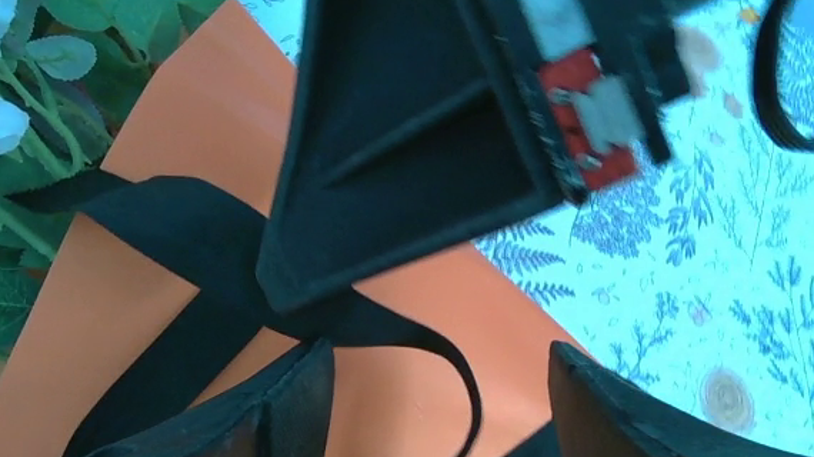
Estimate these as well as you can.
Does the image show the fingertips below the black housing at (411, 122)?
Yes.

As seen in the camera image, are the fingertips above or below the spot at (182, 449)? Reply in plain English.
The fingertips appear above the spot at (182, 449) in the camera image.

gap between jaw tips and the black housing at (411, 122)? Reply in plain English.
About 6.5 cm from the black housing at (411, 122).

